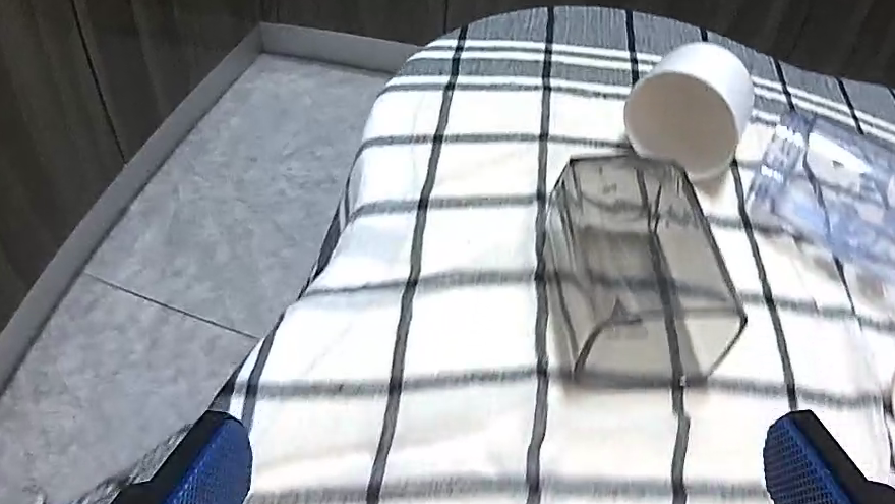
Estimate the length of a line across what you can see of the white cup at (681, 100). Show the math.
Real size ≈ 6.3 cm
Endpoints: (641, 80), (744, 132)
Apparent size = √((744 − 641)² + (132 − 80)²) = 115 px
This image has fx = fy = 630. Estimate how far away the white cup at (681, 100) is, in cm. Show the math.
Depth = focal length × real size / apparent size = 630 × 6.3 / 115 = 34.5 cm
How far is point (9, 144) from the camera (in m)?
0.587
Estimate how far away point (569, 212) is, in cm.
28.3
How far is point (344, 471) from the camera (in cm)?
22.3
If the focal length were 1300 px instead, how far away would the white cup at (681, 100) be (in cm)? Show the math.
Depth = focal length × real size / apparent size = 1300 × 6.3 / 115 = 71.2 cm
